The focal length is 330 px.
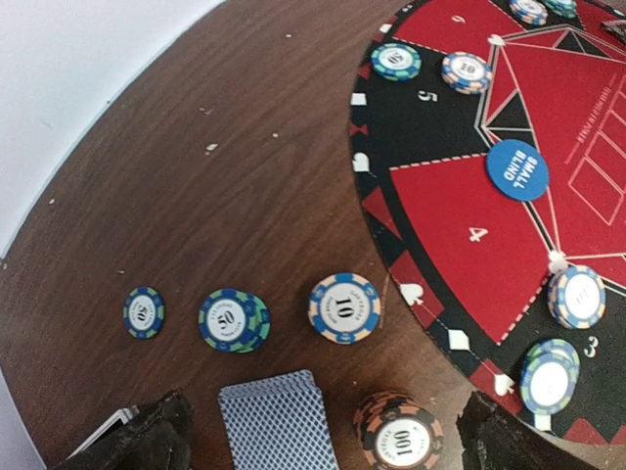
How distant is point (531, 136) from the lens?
8.16 inches

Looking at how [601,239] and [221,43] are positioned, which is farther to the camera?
[221,43]

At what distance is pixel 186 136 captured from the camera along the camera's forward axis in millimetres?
262

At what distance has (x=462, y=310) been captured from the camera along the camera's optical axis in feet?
0.611

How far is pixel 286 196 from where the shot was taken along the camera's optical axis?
0.751 ft

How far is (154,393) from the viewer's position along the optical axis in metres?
0.207

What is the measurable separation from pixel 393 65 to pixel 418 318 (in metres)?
0.195

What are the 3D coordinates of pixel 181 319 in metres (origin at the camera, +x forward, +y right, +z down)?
(0.218, -0.101, 0.054)

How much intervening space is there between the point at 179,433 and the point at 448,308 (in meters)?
0.161

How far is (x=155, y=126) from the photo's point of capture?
0.899ft

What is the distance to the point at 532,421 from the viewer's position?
0.520 ft

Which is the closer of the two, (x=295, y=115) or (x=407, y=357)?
(x=407, y=357)

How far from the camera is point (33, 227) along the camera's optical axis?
27.9 cm

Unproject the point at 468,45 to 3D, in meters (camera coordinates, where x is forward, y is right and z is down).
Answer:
(0.239, 0.131, -0.179)

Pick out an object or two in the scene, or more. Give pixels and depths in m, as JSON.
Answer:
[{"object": "grey-blue card deck", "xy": [279, 422], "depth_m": 0.174}]

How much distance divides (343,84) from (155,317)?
234mm

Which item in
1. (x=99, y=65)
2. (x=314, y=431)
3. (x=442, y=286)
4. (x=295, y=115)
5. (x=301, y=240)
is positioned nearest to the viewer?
(x=314, y=431)

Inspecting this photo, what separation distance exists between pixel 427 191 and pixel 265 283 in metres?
0.124
